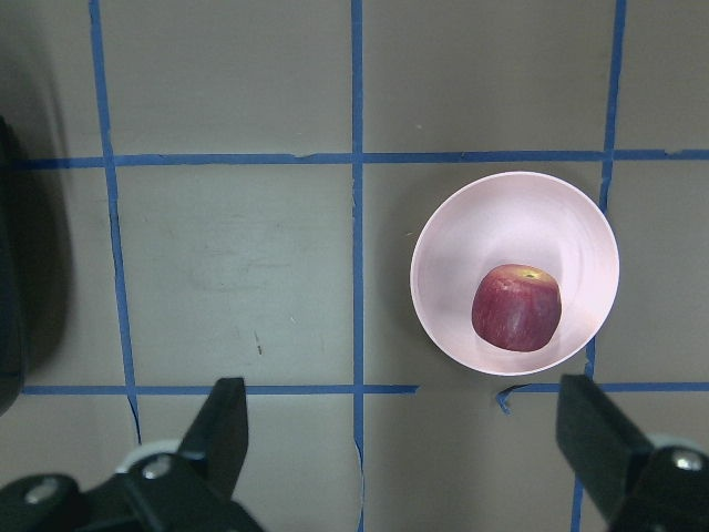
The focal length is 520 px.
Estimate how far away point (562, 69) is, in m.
0.48
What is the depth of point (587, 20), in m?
0.47
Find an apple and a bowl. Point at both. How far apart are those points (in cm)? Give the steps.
Apple: at (517, 298), depth ~ 44.1 cm
Bowl: at (530, 218), depth ~ 50.0 cm
Difference in the image plane ~ 7.9 cm
Depth difference = 50.0 - 44.1 = 5.9 cm
Total distance = sqrt(difference in the image plane**2 + depth difference**2) = sqrt(7.9**2 + 5.9**2) = 9.9 cm
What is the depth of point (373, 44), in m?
0.47
